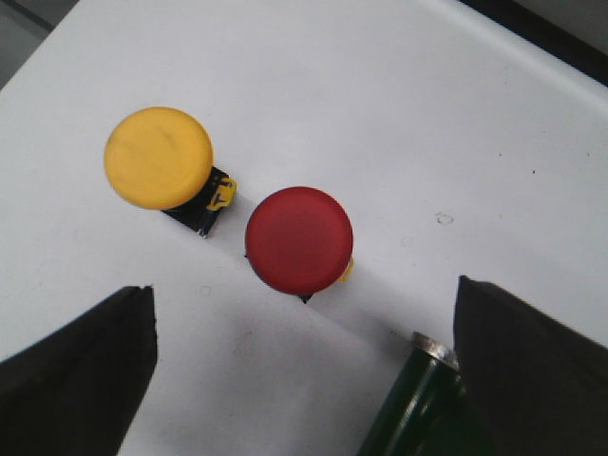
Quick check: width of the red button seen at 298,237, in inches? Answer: Approximately 1.5 inches
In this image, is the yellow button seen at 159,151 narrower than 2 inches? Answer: Yes
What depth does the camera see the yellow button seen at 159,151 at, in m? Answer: Approximately 0.167 meters
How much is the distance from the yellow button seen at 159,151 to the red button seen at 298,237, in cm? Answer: Approximately 5.9 centimeters
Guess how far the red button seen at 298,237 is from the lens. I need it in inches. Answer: Approximately 6.4 inches
